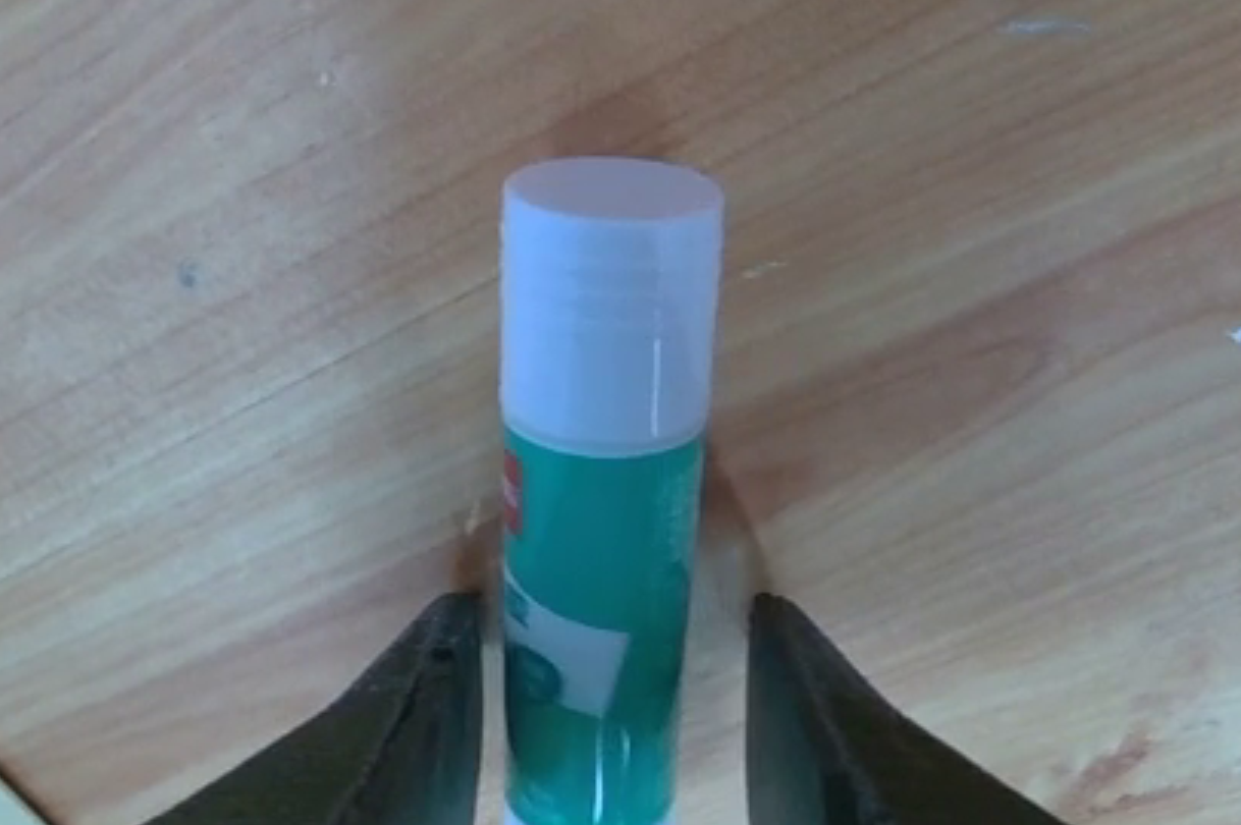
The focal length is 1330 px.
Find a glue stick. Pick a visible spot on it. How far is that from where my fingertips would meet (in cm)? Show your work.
Where the fingertips would meet: at (613, 617), depth ≈ 14.9 cm
Glue stick: at (606, 218), depth ≈ 11.2 cm
Forward = object depth − fingertip depth = 11.2 − 14.9 = -3.7 cm
Right of the fingertips ≈ 0.0 cm
Down from the fingertips ≈ -3.8 cm
Straight-line distance = √(forward² + right² + down²) = √((-3.7)² + 0.0² + (-3.8)²) = 5.3 cm
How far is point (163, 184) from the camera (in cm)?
12.7
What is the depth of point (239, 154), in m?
0.126
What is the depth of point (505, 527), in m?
0.132
